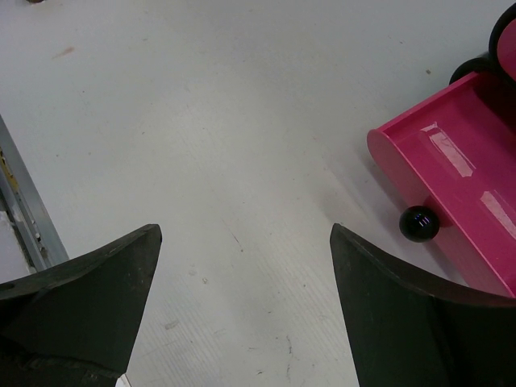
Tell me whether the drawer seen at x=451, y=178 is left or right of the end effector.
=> right
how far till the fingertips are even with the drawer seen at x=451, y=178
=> 11.8 cm
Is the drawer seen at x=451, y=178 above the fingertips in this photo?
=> yes
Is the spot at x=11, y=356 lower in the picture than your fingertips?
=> yes
